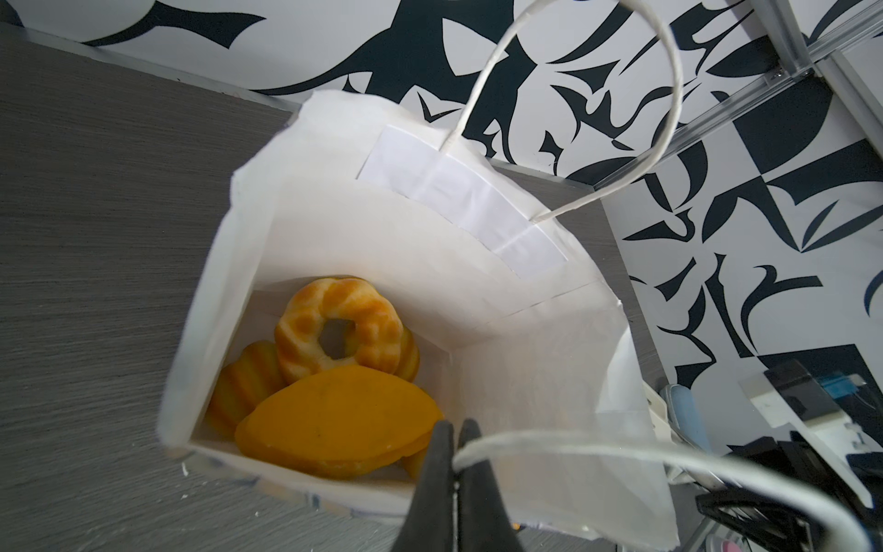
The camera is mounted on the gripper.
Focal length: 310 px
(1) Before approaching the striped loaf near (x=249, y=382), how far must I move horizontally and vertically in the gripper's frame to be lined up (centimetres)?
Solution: 15.3 cm to the left and 9.4 cm down
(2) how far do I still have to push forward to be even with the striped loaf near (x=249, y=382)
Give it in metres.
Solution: 0.114 m
